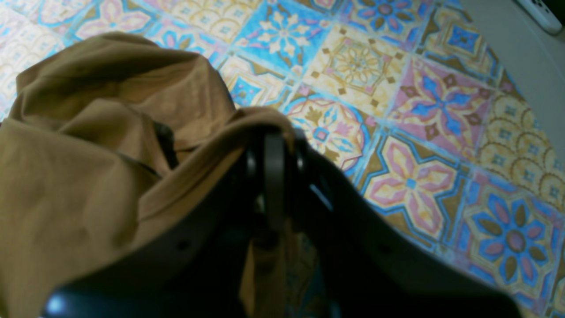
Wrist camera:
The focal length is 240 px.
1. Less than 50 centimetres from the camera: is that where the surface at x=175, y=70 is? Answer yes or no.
Yes.
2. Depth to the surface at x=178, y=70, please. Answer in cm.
21.3 centimetres.
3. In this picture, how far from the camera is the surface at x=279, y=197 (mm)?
93 millimetres.
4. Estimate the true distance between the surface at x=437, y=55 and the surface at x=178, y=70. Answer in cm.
26.5 centimetres.
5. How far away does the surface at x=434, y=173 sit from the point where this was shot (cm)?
21.6 centimetres.
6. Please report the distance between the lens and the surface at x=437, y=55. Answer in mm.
259 millimetres.
